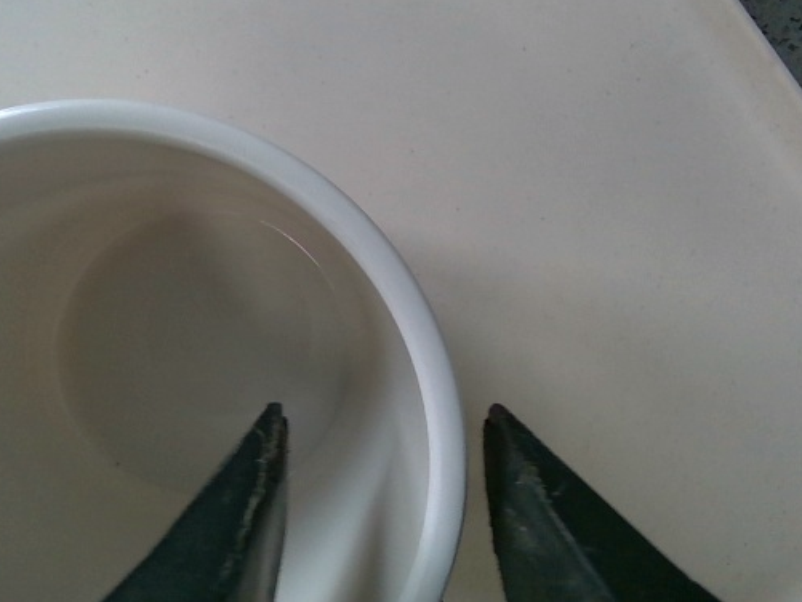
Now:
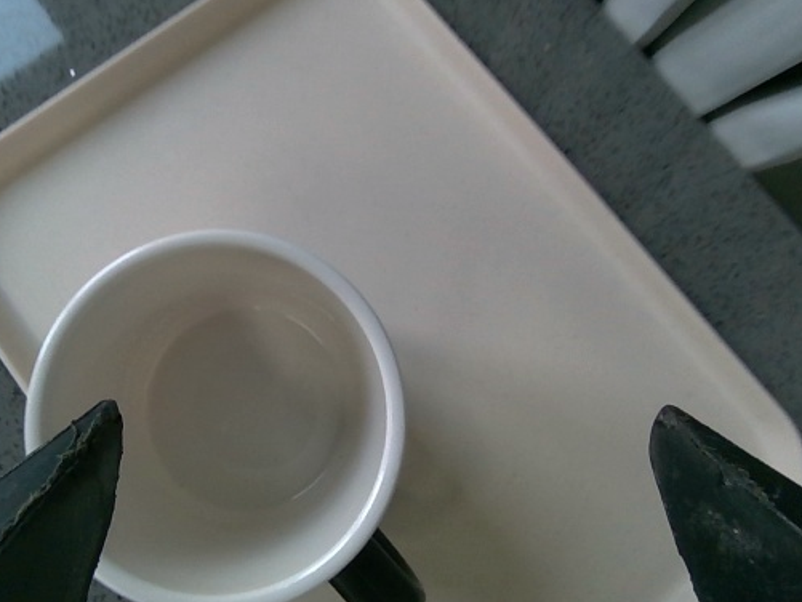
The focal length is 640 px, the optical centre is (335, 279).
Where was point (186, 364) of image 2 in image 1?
[117, 295]
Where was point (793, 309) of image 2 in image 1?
out of view
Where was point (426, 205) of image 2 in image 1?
[480, 47]
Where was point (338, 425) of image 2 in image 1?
[341, 380]
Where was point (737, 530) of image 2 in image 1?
on the gripper
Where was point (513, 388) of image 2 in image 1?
[594, 327]
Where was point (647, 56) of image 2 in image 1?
out of view
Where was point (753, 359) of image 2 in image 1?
out of view
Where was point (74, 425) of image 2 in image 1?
on the gripper
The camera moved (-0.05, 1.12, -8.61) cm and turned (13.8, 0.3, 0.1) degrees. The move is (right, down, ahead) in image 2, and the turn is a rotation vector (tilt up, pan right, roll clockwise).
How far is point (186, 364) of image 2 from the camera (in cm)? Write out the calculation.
Match in image 1: (117, 295)
Lens distortion: small
Without the rotation = (117, 295) rotated by (-13.8, -0.3, -0.1) degrees = (105, 454)
Disparity in y = 454 − 364 = 90 px
Pixels from centre = 454 − 279 = 175 px
Depth = (focal length × move down − pixels from centre × move ahead) / disparity = (640 × 1.12 − 175 × (-8.61)) / 90 = (716.8 − (-1506.75)) / 90 = 2223.55 / 90 = 24.7 cm
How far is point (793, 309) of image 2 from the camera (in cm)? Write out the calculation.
Match in image 1: out of view, so can't triangulate
Depth by eye ≈ 26.4 cm
